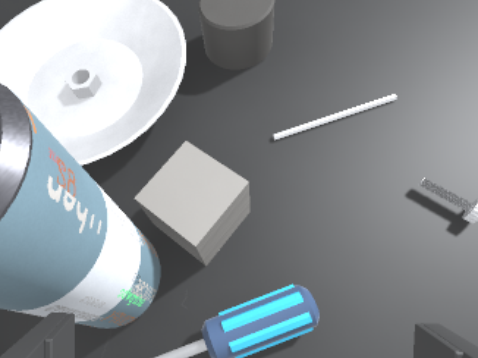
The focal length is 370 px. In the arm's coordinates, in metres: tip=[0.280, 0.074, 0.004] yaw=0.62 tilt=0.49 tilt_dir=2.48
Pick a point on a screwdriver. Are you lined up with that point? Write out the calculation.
Screwdriver: pixel (225, 336)
Where the gripper would land: (245, 346)
Error right in the image ≈ -0.009 m
Error up in the image ≈ 0.004 m
Image right, in the arm's axes = (cos(yaw), sin(yaw)) = (cos(0.62), sin(0.62)) = (0.814, 0.581)
Image up, in the arm's axes = (-sin(yaw), cos(yaw)) = (-0.581, 0.814)
Move = error right × image right + error up × image up = -0.009 × (0.814, 0.581) + 0.004 × (-0.581, 0.814) = (-0.010, -0.002) m
Target = tip + move = (0.280, 0.074) + (-0.010, -0.002) = (0.270, 0.072) m
Distance to move = √((-0.010)² + (-0.002)²) = 0.010 m
Lined up (within 0.02 m)? 0.010 < 0.02, so yes
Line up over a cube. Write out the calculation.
Cube: pixel (195, 201)
Where the gripper would land: (245, 346)
Error right in the image ≈ -0.021 m
Error up in the image ≈ 0.060 m
Image right, in the arm's axes = (cos(yaw), sin(yaw)) = (cos(0.62), sin(0.62)) = (0.814, 0.581)
Image up, in the arm's axes = (-sin(yaw), cos(yaw)) = (-0.581, 0.814)
Move = error right × image right + error up × image up = -0.021 × (0.814, 0.581) + 0.060 × (-0.581, 0.814) = (-0.052, 0.037) m
Target = tip + move = (0.280, 0.074) + (-0.052, 0.037) = (0.228, 0.111) m
Distance to move = √((-0.052)² + 0.037²) = 0.064 m
Lined up before the move (within 0.02 m)? 0.064 ≥ 0.02, so no
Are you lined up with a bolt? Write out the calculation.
Bolt: pixel (458, 201)
Where the gripper would land: (245, 346)
Error right in the image ≈ 0.104 m
Error up in the image ≈ 0.068 m
Image right, in the arm's axes = (cos(yaw), sin(yaw)) = (cos(0.62), sin(0.62)) = (0.814, 0.581)
Image up, in the arm's axes = (-sin(yaw), cos(yaw)) = (-0.581, 0.814)
Move = error right × image right + error up × image up = 0.104 × (0.814, 0.581) + 0.068 × (-0.581, 0.814) = (0.045, 0.116) m
Target = tip + move = (0.280, 0.074) + (0.045, 0.116) = (0.325, 0.190) m
Distance to move = √(0.045² + 0.116²) = 0.124 m
Lined up (within 0.02 m)? 0.124 ≥ 0.02, so no
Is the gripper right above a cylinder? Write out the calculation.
Cylinder: pixel (238, 21)
Where the gripper would land: (245, 346)
Error right in the image ≈ 0.001 m
Error up in the image ≈ 0.173 m
Image right, in the arm's axes = (cos(yaw), sin(yaw)) = (cos(0.62), sin(0.62)) = (0.814, 0.581)
Image up, in the arm's axes = (-sin(yaw), cos(yaw)) = (-0.581, 0.814)
Move = error right × image right + error up × image up = 0.001 × (0.814, 0.581) + 0.173 × (-0.581, 0.814) = (-0.100, 0.141) m
Target = tip + move = (0.280, 0.074) + (-0.100, 0.141) = (0.180, 0.215) m
Distance to move = √((-0.100)² + 0.141²) = 0.173 m
Lined up (within 0.02 m)? 0.173 ≥ 0.02, so no
